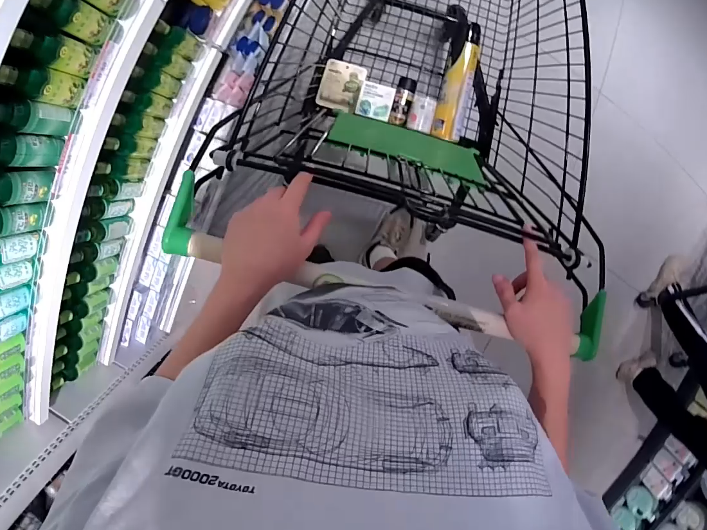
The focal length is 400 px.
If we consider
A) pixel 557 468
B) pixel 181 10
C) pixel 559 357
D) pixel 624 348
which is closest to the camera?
pixel 557 468

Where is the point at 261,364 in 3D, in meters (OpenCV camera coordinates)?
(-0.057, 0.063, 0.239)

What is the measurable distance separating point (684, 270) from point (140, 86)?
2.177 meters

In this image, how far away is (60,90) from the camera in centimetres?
40.0

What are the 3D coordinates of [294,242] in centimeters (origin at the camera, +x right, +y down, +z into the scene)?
(-5.6, -2.2, 37.2)

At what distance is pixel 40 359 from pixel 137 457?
650 millimetres

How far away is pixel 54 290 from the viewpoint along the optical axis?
558 millimetres

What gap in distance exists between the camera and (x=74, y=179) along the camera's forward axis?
1.672ft

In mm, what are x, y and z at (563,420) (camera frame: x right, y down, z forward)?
(231, 166, 363)

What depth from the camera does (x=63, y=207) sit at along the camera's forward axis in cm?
51.9

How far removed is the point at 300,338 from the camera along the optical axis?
0.900 feet

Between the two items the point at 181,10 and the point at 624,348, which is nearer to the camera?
the point at 181,10

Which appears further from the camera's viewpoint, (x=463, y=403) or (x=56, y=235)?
(x=56, y=235)

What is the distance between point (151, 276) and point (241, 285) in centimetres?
89.9

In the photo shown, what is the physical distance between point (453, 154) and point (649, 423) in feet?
6.311

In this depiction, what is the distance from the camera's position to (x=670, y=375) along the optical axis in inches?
60.37

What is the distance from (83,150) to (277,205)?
1.291ft

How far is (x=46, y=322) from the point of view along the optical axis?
0.567 meters

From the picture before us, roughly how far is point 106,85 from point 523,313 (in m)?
0.656

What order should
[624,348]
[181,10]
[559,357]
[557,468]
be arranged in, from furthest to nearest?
[624,348]
[181,10]
[559,357]
[557,468]

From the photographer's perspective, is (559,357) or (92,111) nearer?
(559,357)

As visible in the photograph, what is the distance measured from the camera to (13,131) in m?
0.364

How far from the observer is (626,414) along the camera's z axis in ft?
5.126
